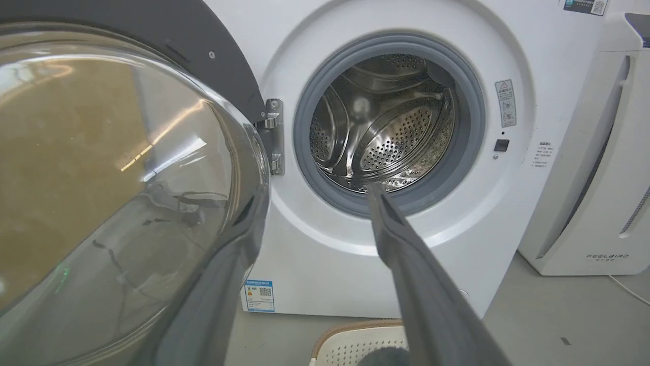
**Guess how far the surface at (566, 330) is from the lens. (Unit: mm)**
604

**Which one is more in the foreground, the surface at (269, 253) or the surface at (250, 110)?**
surface at (250, 110)

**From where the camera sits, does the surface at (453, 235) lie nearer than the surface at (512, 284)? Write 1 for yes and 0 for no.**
1

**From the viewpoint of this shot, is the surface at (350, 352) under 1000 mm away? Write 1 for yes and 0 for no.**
1

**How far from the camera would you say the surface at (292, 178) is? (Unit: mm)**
481

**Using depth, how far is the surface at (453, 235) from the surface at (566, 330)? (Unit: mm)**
483

